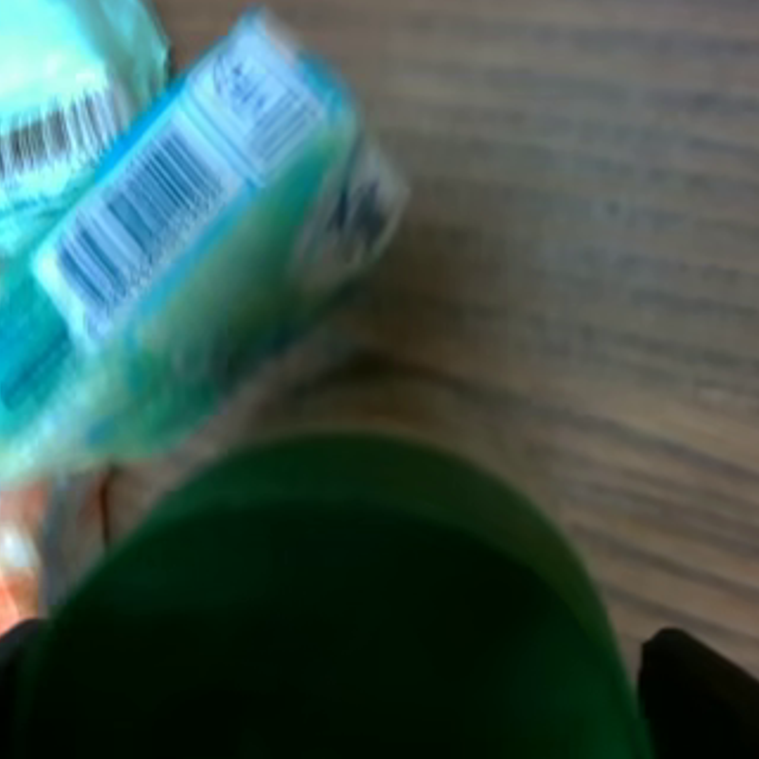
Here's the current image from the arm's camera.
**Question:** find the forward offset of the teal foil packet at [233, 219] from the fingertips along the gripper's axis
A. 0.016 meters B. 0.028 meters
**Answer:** B

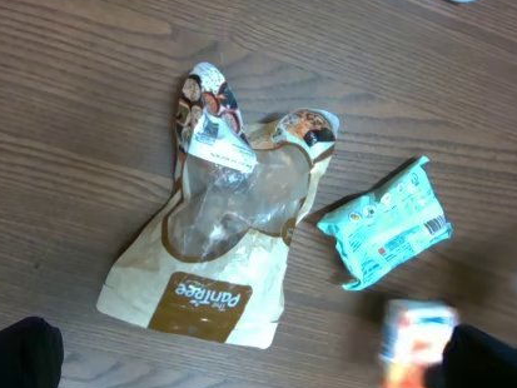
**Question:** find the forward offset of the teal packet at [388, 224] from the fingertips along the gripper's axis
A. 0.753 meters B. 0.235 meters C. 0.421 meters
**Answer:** B

